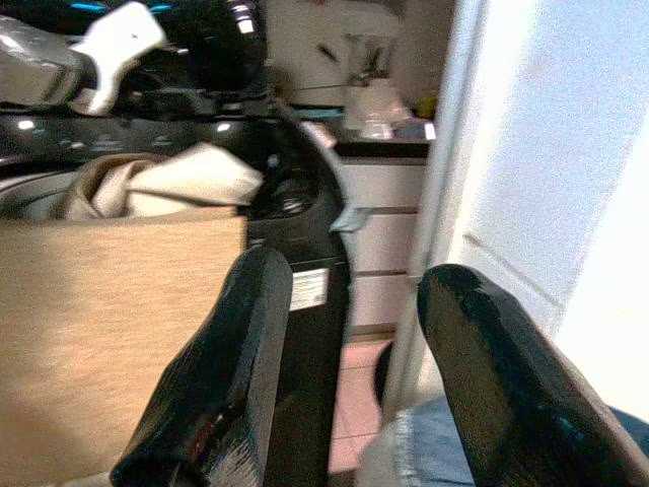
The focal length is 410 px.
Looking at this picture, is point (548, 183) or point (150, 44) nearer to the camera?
point (548, 183)

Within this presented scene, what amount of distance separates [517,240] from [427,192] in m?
0.094

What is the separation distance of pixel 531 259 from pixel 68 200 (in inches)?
16.28

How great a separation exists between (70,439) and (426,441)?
364 mm

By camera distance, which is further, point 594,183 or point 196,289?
point 196,289

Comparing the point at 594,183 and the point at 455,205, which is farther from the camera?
the point at 455,205

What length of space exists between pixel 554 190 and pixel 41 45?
0.407 meters

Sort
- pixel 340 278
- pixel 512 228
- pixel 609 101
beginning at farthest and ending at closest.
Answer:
pixel 340 278 → pixel 512 228 → pixel 609 101

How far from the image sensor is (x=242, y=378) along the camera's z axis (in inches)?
2.39

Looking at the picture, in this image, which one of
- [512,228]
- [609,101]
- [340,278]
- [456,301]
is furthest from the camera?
[340,278]

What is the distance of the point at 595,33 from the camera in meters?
0.228

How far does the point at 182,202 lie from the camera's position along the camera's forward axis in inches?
17.07

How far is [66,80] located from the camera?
365 mm

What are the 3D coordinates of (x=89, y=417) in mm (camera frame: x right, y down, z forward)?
(-239, 180, 415)

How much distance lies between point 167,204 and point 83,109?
0.122 metres

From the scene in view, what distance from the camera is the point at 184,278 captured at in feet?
1.269

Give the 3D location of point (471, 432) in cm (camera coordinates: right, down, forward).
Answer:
(2.7, 3.6, 7.6)

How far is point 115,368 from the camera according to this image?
400 mm

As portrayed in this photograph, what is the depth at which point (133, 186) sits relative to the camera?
1.352 feet

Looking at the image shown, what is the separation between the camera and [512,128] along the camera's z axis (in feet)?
1.002

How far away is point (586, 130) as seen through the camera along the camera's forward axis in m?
0.233

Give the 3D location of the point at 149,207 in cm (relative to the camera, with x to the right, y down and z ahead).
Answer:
(-18.0, -3.3, 42.1)

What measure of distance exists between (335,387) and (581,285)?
0.326 meters
